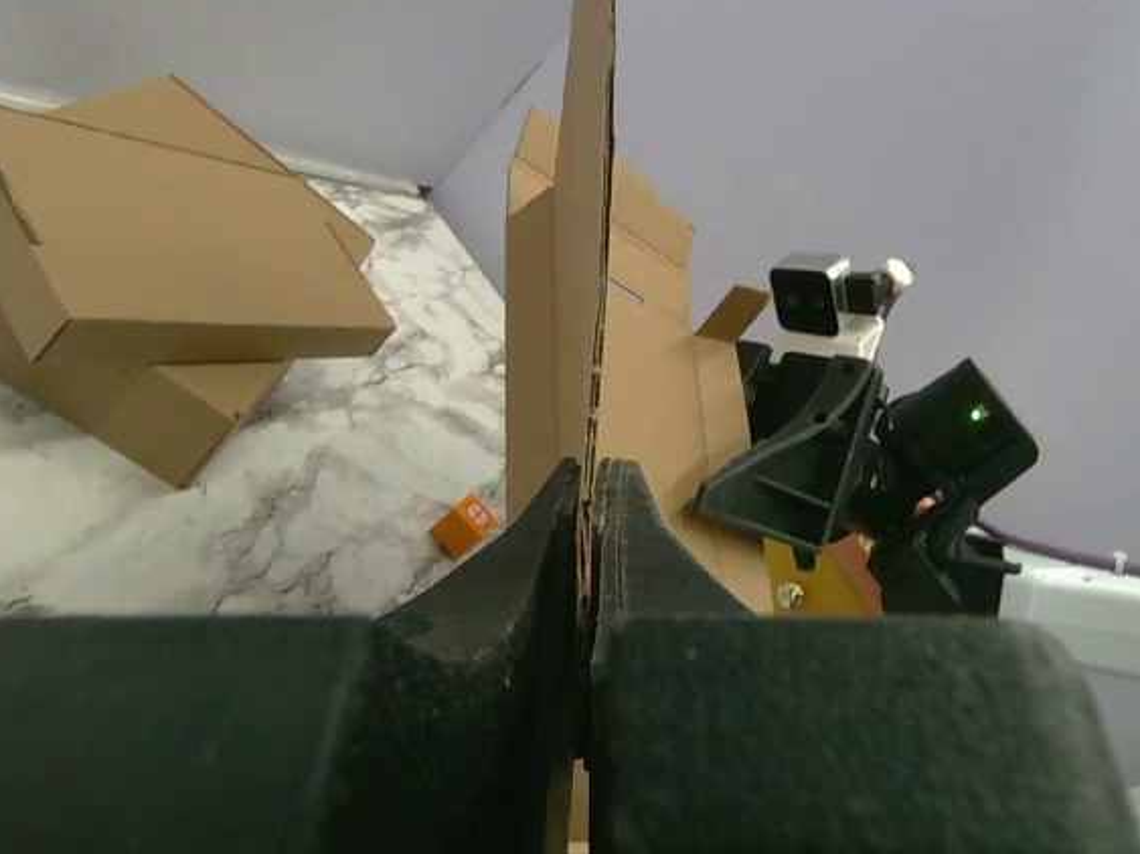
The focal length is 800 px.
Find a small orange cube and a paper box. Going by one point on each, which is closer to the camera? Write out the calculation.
Small orange cube: at (468, 521), depth ≈ 53.9 cm
Paper box: at (642, 363), depth ≈ 36.4 cm
Compare the depths: 36.4 < 53.9
Closer: paper box
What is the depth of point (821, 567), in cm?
57.8
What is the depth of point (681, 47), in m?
0.83
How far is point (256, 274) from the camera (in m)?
0.43
